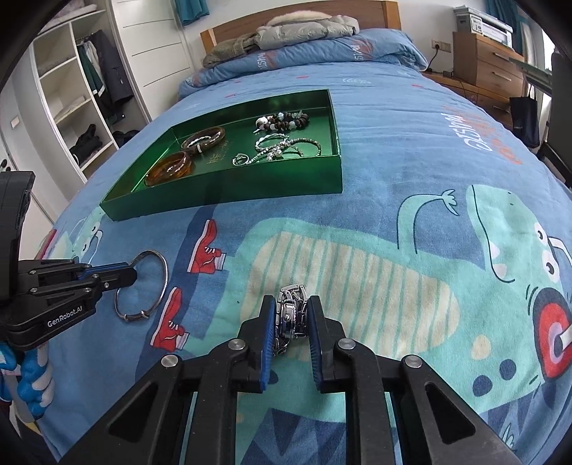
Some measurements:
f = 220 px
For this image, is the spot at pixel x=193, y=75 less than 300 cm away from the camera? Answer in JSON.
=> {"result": true}
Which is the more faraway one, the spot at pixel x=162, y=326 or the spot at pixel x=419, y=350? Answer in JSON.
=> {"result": "spot at pixel x=162, y=326"}
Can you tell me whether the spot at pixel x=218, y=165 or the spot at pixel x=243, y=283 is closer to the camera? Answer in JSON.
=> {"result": "spot at pixel x=243, y=283"}
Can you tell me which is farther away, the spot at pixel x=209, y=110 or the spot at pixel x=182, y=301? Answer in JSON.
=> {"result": "spot at pixel x=209, y=110"}
